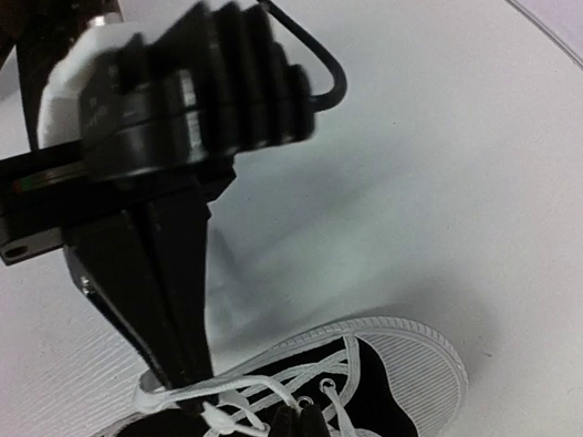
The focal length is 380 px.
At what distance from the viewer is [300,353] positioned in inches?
7.70

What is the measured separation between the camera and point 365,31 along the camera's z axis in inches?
13.44

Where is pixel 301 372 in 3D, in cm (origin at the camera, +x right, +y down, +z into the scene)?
(0.5, 7.9, 18.5)

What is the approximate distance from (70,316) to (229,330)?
0.121 meters

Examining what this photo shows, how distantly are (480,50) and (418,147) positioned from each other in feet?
0.521

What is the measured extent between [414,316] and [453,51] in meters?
0.264

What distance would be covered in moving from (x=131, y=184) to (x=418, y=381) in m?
0.169

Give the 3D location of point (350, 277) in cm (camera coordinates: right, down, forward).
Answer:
(3.9, 3.9, 24.9)

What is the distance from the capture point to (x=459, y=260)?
25.2 cm

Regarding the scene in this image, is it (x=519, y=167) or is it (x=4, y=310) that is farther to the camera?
(x=519, y=167)

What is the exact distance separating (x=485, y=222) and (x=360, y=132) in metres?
0.120

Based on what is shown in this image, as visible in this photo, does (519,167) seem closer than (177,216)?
No

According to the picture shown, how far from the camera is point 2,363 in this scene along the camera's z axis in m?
0.224

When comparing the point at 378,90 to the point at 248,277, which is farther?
the point at 378,90

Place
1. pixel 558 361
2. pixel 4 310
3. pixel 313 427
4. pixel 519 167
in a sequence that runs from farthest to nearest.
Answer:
1. pixel 519 167
2. pixel 4 310
3. pixel 558 361
4. pixel 313 427

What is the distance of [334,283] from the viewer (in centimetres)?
24.8

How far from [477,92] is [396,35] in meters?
0.097

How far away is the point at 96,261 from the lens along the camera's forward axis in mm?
105

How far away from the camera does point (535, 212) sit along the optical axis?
0.265 meters

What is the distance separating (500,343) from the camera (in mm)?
227

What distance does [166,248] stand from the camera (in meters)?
0.120

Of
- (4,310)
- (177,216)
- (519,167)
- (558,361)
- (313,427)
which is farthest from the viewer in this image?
(519,167)

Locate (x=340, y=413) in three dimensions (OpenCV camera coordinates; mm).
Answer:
(23, 95, 169)
